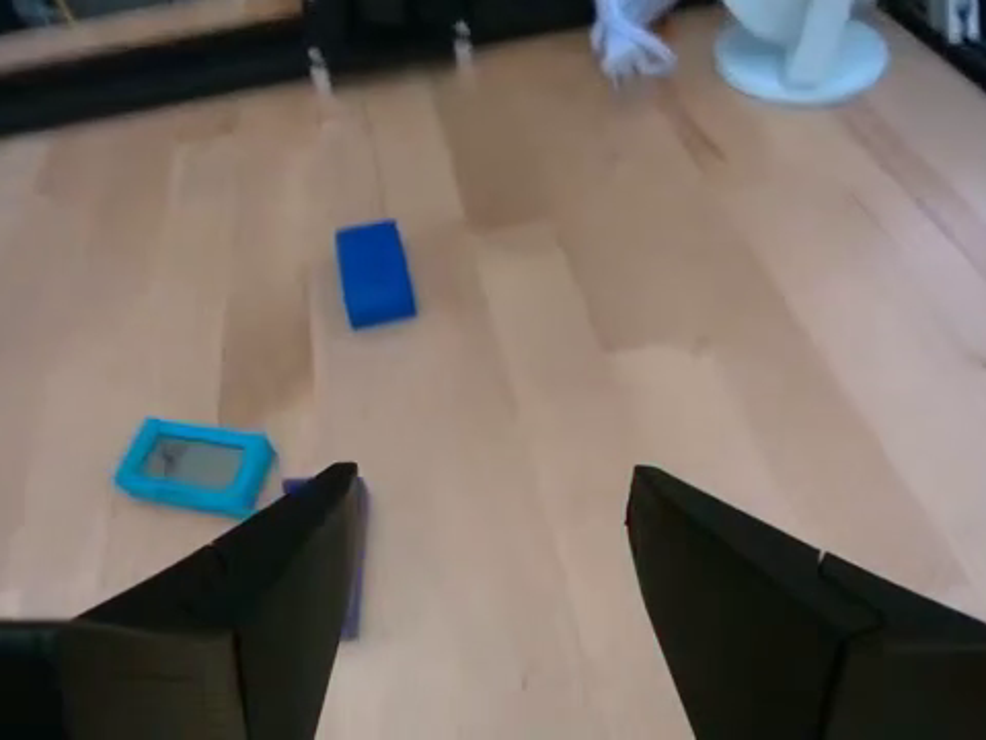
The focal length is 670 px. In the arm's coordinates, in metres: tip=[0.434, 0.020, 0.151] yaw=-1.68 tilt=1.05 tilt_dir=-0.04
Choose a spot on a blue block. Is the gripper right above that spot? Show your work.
Blue block: at (374, 274)
Spot straight below the gripper: (517, 719)
Error right in the picture ~ -0.056 m
Error up in the picture ~ 0.205 m
Picture right, in the arm's axes = (cos(yaw), sin(yaw)) = (cos(-1.68), sin(-1.68)) = (-0.109, -0.994)
Picture up, in the arm's axes = (-sin(yaw), cos(yaw)) = (0.994, -0.109)
Move = error right * picture right + error up * picture up = -0.056 * (-0.109, -0.994) + 0.205 * (0.994, -0.109) = (0.210, 0.033) m
Target = tip + move = (0.434, 0.020) + (0.210, 0.033) = (0.644, 0.053) m
Distance to move = sqrt(0.210**2 + 0.033**2) = 0.213 m
Lined up (within 0.02 m)? 0.213 >= 0.02, so no
